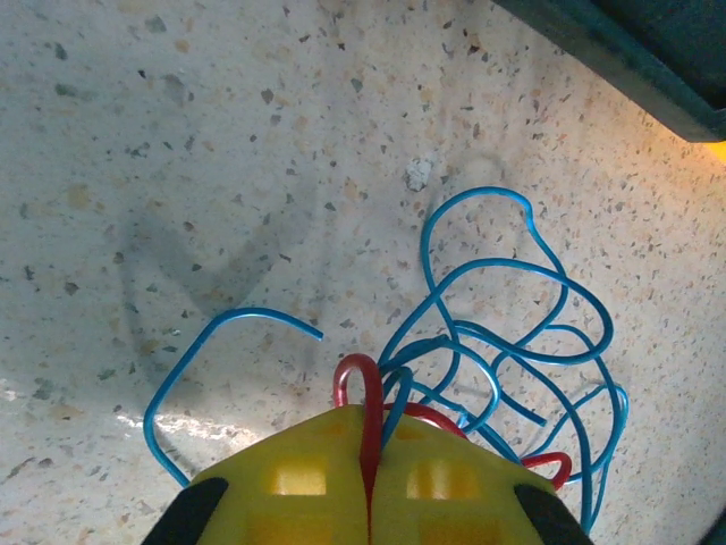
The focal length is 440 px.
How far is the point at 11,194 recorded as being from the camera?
0.072 m

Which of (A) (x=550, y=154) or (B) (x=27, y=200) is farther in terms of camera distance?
(A) (x=550, y=154)

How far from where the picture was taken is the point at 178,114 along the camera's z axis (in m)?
0.080

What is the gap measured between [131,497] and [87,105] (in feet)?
0.268

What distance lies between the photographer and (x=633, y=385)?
18.6 centimetres

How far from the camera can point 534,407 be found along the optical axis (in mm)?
157

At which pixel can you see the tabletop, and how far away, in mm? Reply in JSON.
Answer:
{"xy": [169, 136], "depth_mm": 81}

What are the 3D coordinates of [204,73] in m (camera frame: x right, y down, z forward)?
(-0.029, -0.036, 0.081)

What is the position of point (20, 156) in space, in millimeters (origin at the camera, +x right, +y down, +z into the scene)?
(-56, -19, 72)

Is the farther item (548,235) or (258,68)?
(548,235)

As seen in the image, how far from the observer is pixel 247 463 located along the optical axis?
0.068m

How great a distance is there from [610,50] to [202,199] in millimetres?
83

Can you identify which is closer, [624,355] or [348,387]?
[348,387]

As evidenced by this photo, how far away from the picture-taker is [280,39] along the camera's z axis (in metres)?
0.085

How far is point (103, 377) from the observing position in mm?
87

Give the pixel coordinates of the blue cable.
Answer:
(515, 278)

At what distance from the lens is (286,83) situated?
0.287 ft

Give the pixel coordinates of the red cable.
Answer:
[372, 397]

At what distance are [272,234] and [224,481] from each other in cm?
5.0

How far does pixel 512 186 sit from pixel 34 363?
11.8 cm
